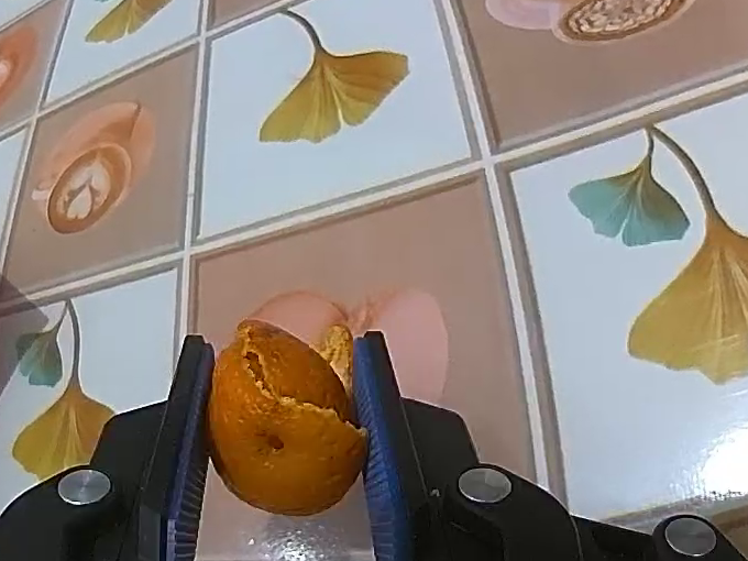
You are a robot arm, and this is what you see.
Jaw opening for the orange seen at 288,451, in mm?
27

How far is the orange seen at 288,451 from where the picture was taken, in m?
0.092

